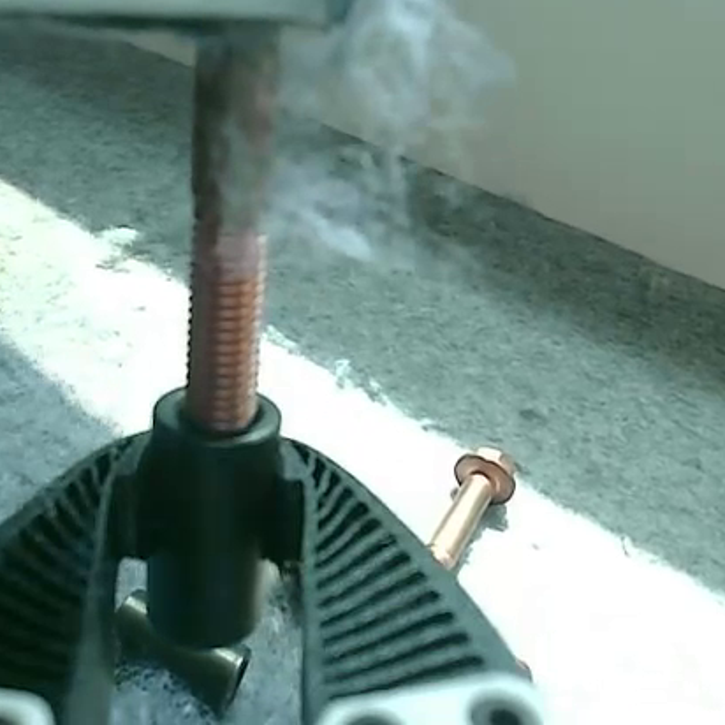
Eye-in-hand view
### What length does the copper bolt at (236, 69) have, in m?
~0.05 m

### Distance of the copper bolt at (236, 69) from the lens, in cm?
~9 cm

